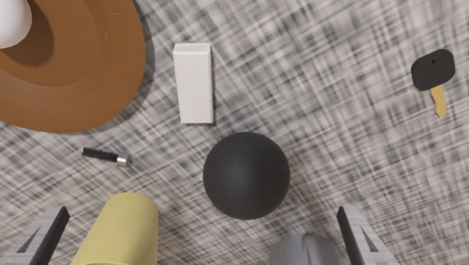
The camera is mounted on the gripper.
What's the straight-line gap from fingertip to the plate at (x=72, y=65)? 15.9 centimeters
What distance is the block at (x=194, y=81) from the camera at? 21.7 centimeters
How far ahead of the fingertips, along the approach axis, is the key at (x=434, y=75)? 13.0 centimeters
Suppose you drive the end effector forward by 4 centimeters. Would you still come up short of the cup at (x=122, y=233)? Return a boolean. True
